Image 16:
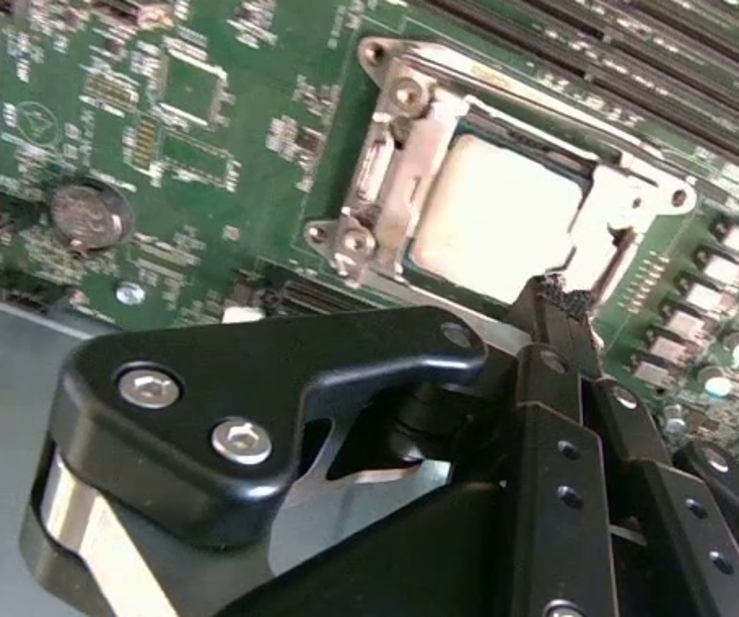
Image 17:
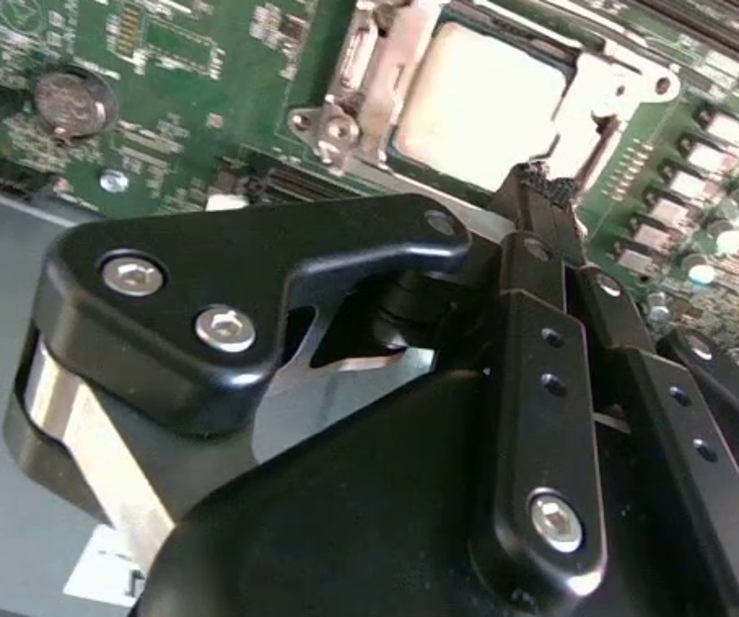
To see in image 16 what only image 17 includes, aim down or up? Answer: down
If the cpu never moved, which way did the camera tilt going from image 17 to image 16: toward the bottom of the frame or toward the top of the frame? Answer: toward the top of the frame
